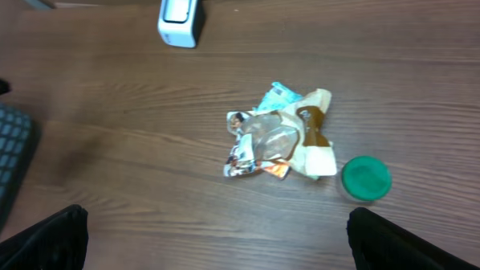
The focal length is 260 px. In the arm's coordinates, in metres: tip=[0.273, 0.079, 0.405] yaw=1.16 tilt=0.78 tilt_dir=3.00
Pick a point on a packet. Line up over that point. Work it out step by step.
Packet: pixel (289, 145)
Where the gripper would land: (281, 211)
Offset right in the image ≈ 0.022 m
Offset up in the image ≈ 0.109 m
Image right, in the arm's axes = (cos(yaw), sin(yaw)) = (cos(1.16), sin(1.16)) = (0.399, 0.917)
Image up, in the arm's axes = (-sin(yaw), cos(yaw)) = (-0.917, 0.399)
Move = offset right × image right + offset up × image up = 0.022 × (0.399, 0.917) + 0.109 × (-0.917, 0.399) = (-0.091, 0.064) m
Target = tip + move = (0.273, 0.079) + (-0.091, 0.064) = (0.182, 0.143) m
Length of the move = √((-0.091)² + 0.064²) = 0.111 m
Lined up to begin with (within 0.02 m)? 0.111 ≥ 0.02, so no
